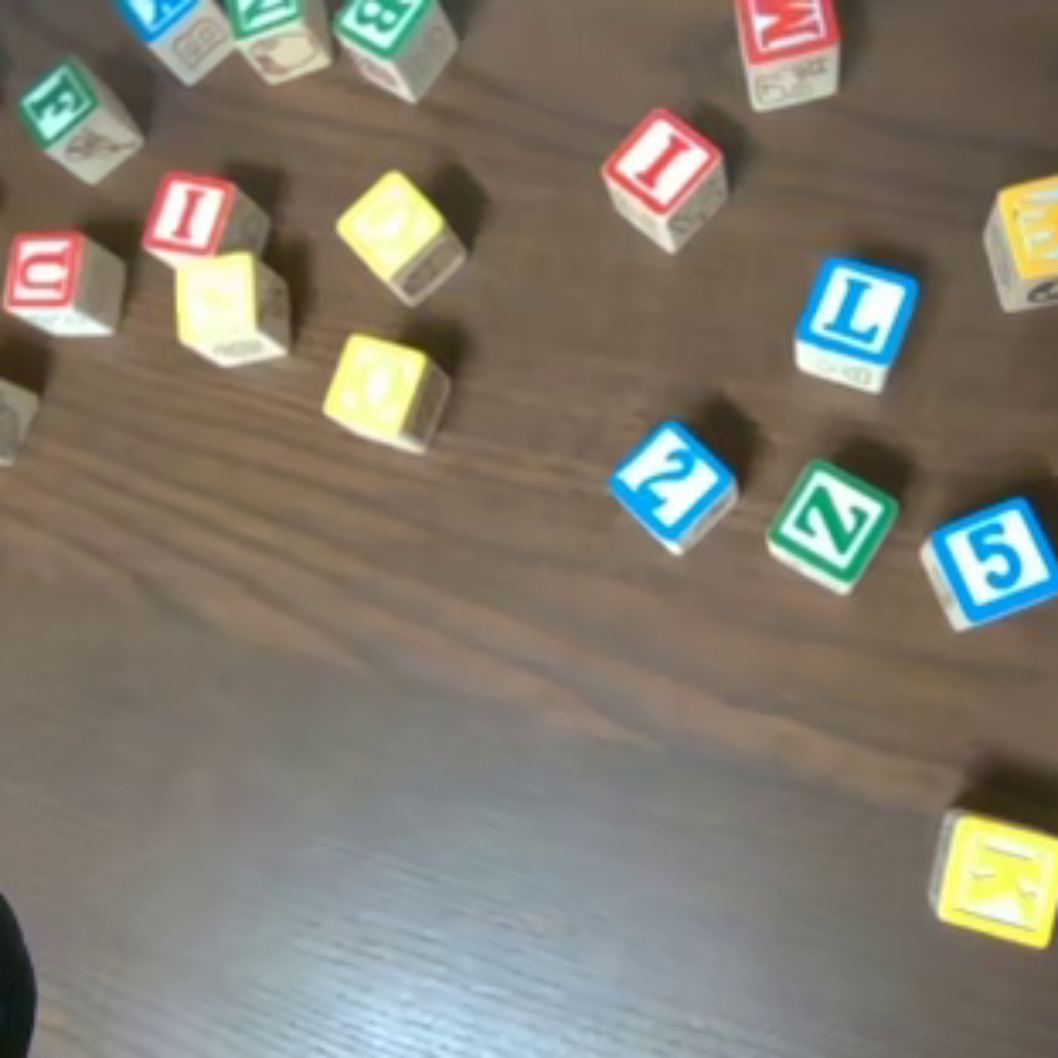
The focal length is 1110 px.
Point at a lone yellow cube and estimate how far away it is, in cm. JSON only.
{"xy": [1005, 875], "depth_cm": 30.8}
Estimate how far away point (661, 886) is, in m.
0.358
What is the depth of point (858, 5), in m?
0.389
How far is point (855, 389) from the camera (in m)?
0.368
